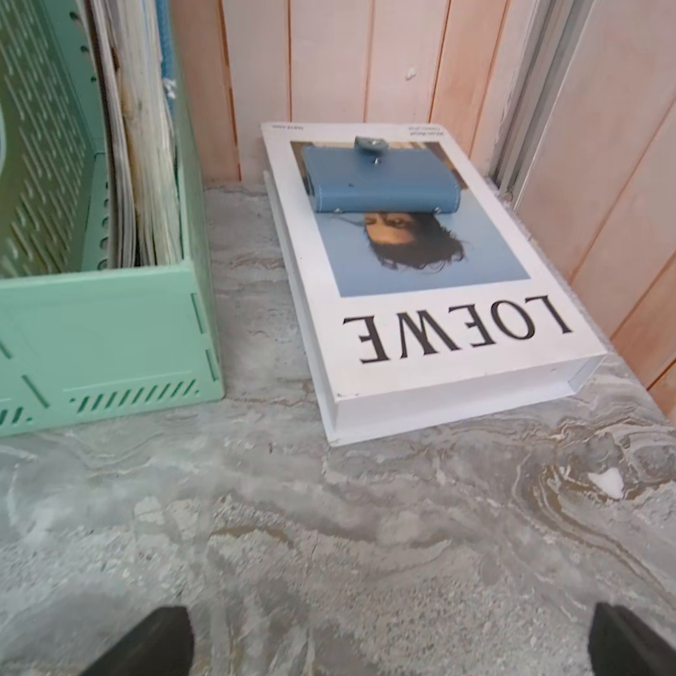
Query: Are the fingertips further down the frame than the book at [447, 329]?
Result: Yes.
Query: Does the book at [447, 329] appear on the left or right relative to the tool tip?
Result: From what I can see, right.
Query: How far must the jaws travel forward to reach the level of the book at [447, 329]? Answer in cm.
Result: 18.4 cm from the fingertips.
